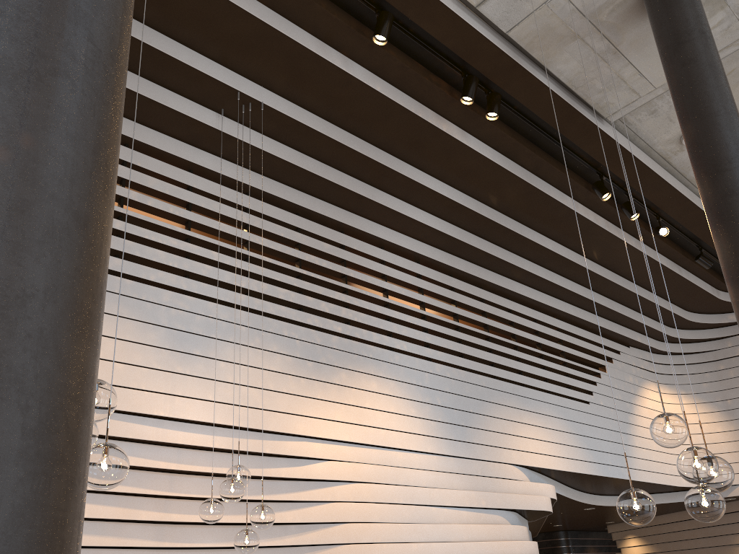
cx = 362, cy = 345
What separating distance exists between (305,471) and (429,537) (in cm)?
146

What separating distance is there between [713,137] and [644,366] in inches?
281

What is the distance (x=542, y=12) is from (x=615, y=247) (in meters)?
4.18

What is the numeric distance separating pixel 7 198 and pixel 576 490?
10412 mm

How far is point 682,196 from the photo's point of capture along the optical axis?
26.1ft

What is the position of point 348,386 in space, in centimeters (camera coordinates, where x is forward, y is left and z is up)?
(611, 13, -39)

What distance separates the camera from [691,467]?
2817 mm

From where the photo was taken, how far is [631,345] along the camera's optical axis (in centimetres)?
1085

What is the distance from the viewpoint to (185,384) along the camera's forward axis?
494 centimetres

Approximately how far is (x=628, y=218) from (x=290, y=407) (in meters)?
5.12

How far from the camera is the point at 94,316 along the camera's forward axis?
3.03 ft

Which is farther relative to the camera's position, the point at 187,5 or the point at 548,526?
the point at 548,526

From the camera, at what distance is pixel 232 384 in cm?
523

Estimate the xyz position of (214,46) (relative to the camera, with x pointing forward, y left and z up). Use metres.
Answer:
(5.15, 1.19, 2.43)

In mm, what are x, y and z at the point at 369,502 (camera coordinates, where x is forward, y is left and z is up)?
(5897, -65, -1452)

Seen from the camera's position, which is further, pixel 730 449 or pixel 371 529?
pixel 730 449

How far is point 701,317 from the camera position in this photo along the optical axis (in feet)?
36.3

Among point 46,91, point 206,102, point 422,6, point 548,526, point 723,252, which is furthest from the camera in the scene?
point 548,526

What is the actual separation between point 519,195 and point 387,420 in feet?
10.3

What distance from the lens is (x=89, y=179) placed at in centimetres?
95

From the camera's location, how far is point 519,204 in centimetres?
757

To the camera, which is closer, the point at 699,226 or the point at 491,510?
the point at 491,510

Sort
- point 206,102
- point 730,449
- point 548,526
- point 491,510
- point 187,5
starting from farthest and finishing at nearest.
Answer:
point 548,526 > point 730,449 > point 491,510 > point 206,102 > point 187,5
